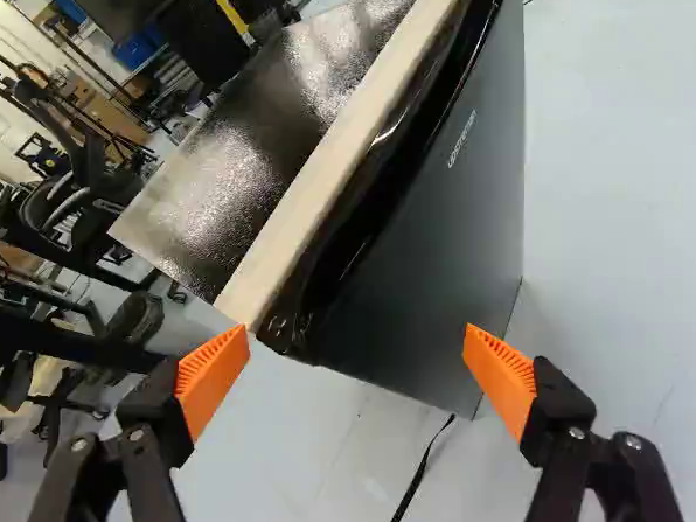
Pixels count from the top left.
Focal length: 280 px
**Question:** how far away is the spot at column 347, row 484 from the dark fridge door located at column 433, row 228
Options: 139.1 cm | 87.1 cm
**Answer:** 87.1 cm

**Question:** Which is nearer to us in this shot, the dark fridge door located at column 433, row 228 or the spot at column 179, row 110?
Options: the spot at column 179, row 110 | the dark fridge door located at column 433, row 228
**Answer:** the dark fridge door located at column 433, row 228

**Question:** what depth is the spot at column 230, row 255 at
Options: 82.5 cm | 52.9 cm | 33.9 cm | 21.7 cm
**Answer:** 21.7 cm

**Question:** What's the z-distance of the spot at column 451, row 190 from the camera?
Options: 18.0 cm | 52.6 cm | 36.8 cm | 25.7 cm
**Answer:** 25.7 cm

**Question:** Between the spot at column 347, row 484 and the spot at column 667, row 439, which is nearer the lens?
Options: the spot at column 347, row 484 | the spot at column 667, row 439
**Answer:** the spot at column 667, row 439

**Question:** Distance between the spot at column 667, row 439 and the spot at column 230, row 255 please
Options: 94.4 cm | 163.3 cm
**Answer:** 94.4 cm

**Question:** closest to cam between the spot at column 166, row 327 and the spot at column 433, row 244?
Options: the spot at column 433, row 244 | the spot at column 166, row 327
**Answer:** the spot at column 433, row 244

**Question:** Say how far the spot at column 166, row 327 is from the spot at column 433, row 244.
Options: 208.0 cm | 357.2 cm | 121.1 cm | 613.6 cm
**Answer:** 121.1 cm

